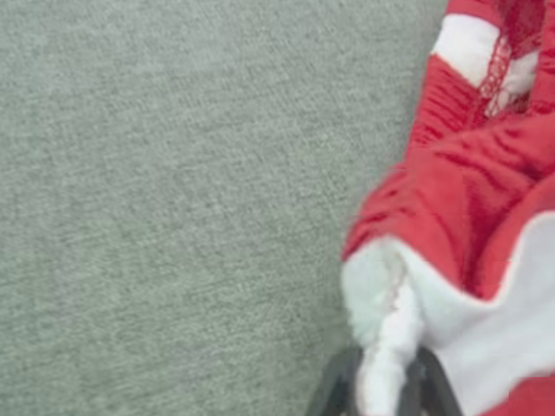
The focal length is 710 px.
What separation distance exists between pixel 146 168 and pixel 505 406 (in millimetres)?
96

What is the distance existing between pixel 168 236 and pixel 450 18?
3.48 inches

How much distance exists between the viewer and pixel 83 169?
0.540 ft

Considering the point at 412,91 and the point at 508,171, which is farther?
the point at 412,91

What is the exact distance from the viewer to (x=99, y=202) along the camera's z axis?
0.158 m

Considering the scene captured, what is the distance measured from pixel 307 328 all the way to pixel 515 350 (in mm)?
45

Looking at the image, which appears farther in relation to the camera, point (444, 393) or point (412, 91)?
point (412, 91)

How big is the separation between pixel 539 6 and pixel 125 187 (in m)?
0.106

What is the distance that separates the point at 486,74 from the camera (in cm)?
17.0

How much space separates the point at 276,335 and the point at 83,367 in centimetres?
3.6

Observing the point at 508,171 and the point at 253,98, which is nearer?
the point at 508,171

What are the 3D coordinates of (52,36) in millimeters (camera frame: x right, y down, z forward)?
(-56, -42, 198)

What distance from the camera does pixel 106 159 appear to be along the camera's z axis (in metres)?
0.167

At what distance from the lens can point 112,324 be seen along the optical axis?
138 millimetres

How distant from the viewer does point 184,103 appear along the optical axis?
0.592ft

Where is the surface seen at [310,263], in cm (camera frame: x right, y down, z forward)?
(0.7, 1.2, 14.8)

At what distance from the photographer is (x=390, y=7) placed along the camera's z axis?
0.214m

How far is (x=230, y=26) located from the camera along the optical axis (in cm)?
20.3

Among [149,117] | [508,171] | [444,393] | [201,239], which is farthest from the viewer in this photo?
[149,117]

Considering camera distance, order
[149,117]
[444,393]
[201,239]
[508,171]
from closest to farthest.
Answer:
1. [444,393]
2. [508,171]
3. [201,239]
4. [149,117]

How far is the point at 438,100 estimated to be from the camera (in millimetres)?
165

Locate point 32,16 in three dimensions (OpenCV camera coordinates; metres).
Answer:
(-0.063, -0.049, 0.205)

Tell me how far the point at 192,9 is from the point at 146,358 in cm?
11.2
